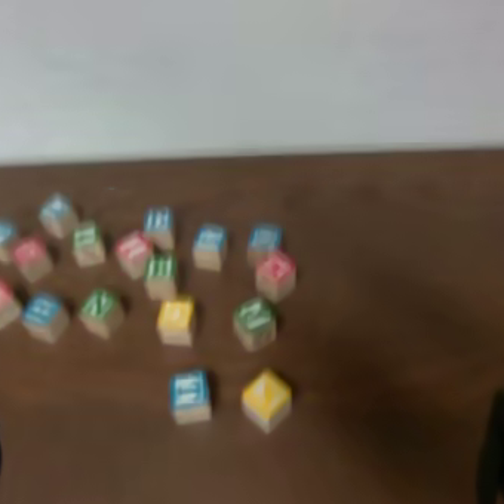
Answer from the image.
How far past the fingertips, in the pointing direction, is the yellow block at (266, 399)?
Estimated 24.1 cm.

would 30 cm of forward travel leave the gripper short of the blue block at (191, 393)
no

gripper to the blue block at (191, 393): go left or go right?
Left.

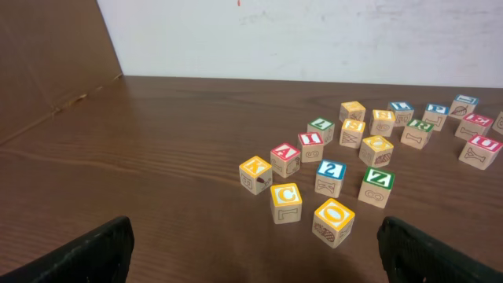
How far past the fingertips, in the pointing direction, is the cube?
Estimated 20.8 cm.

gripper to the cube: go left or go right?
Right.

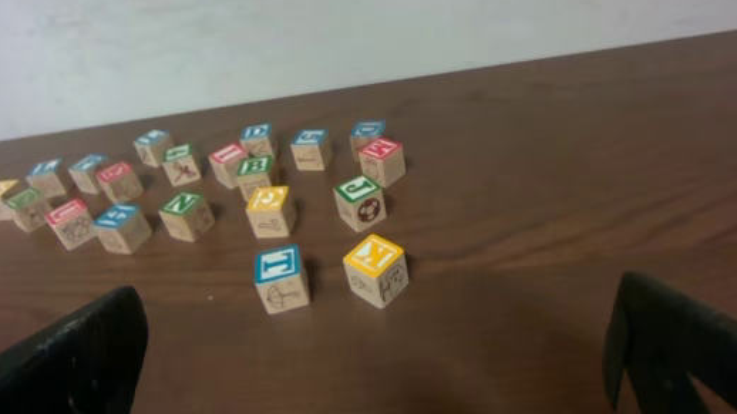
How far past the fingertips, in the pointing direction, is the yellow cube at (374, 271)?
Estimated 16.3 cm.

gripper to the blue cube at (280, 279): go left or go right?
Left.

